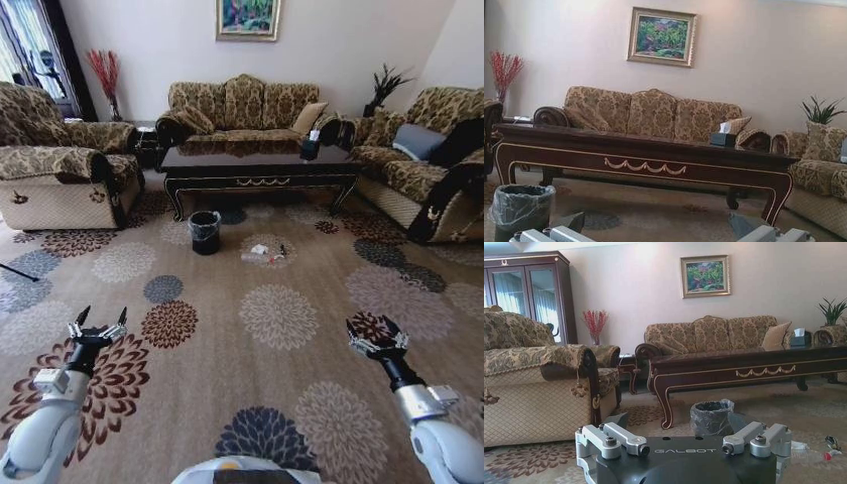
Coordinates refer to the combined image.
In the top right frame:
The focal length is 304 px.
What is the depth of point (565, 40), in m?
3.622
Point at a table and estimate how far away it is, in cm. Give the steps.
Position in the image: (632, 152)
Opposite edges: (497, 146), (790, 193)
Span in pixels = √((790 − 497)² + (193 − 146)²) = 297 px
True span ≈ 161.5 cm
Distance = focal length × true span / span in pixels = 304 × 161.5 / 297 = 165.3 cm
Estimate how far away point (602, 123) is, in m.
2.990
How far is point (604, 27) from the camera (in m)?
3.613
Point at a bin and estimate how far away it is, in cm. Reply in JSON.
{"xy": [519, 212], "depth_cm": 115.9}
